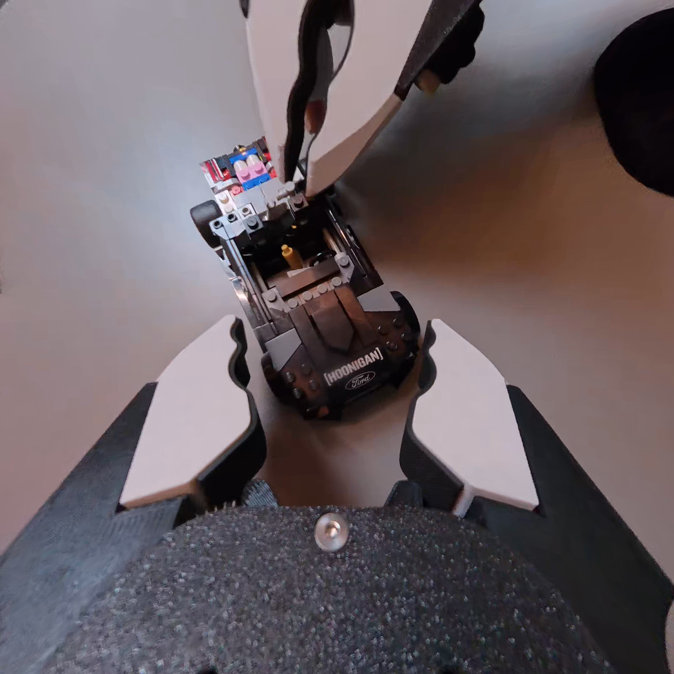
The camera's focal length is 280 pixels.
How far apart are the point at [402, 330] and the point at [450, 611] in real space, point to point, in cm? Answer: Approx. 9.4 cm.
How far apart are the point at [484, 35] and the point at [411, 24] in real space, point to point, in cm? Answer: Approx. 17.1 cm.
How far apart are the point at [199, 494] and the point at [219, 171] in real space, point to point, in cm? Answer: Approx. 16.3 cm.
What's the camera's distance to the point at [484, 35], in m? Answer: Approx. 0.200 m.
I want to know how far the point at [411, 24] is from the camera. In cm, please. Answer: Approx. 9.4 cm.
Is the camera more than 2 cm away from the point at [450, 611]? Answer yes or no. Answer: Yes.
